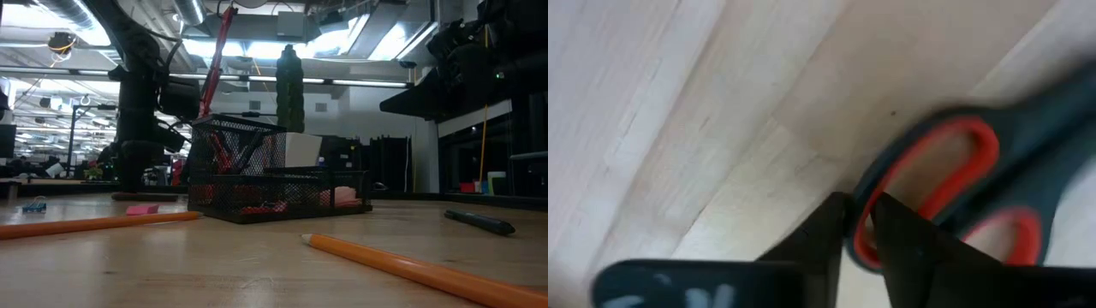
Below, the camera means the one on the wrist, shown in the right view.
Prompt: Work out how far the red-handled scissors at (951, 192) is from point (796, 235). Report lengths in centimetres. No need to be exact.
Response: 5

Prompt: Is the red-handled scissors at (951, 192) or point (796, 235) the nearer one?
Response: point (796, 235)

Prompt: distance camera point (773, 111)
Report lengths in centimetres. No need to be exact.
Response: 10

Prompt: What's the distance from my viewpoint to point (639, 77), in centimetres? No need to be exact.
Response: 9

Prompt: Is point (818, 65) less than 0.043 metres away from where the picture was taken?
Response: No

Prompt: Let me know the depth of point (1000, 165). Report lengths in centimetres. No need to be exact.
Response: 9

